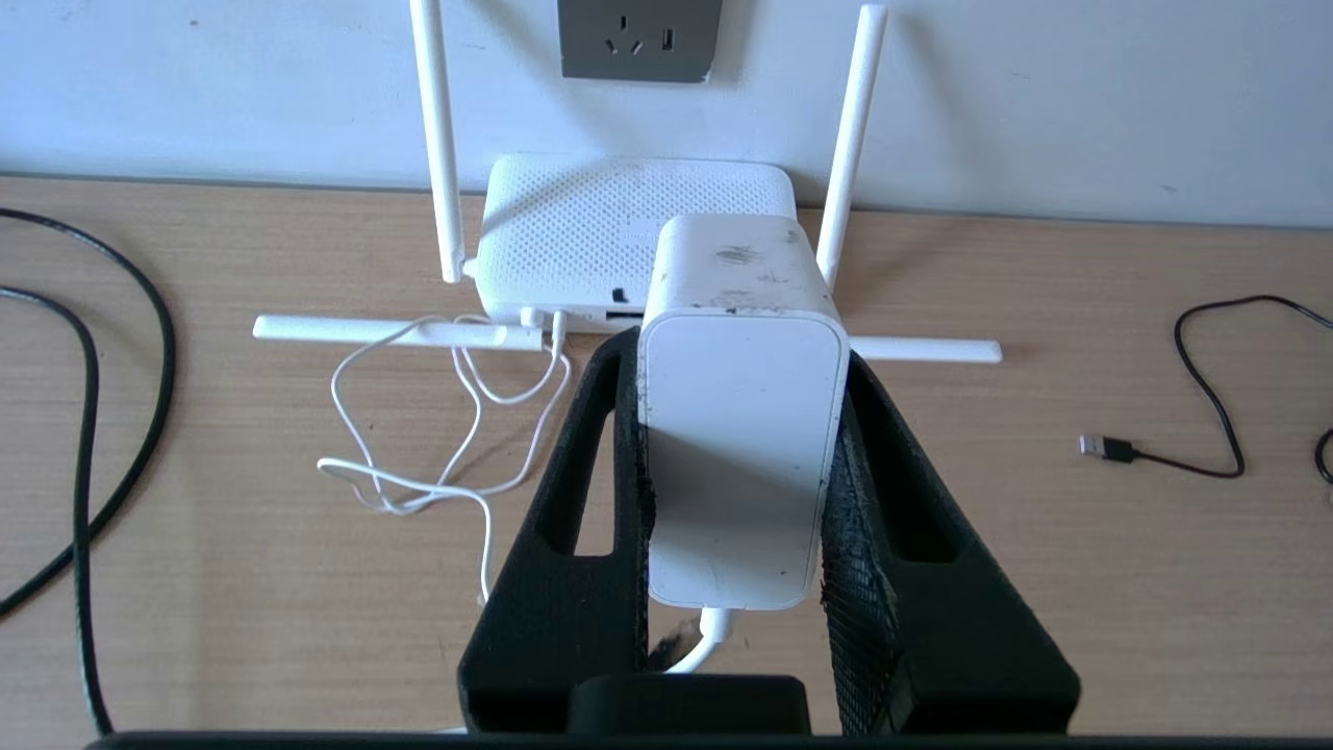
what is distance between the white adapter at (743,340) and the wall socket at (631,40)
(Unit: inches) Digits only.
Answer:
12.1
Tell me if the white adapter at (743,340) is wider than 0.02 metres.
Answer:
Yes.
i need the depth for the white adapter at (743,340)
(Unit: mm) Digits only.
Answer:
98
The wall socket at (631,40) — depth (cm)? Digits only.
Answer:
35.1
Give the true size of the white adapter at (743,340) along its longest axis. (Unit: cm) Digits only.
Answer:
7.3
